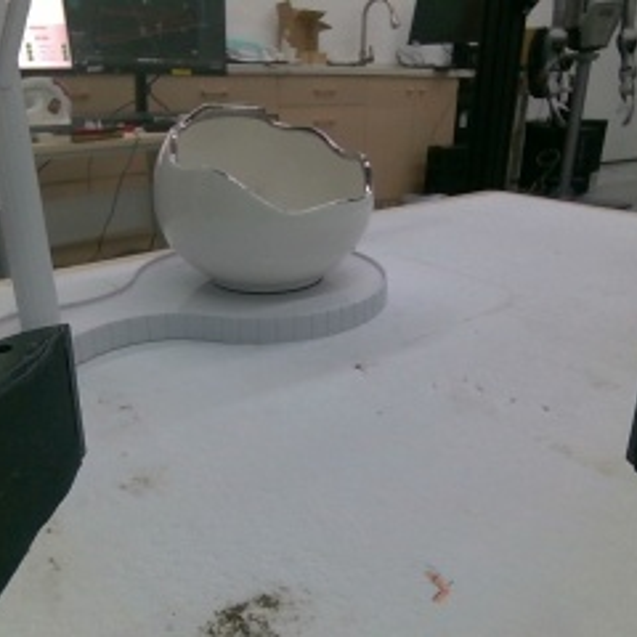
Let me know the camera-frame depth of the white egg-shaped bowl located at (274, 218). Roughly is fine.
31 cm
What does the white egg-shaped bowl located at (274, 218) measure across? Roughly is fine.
12 cm
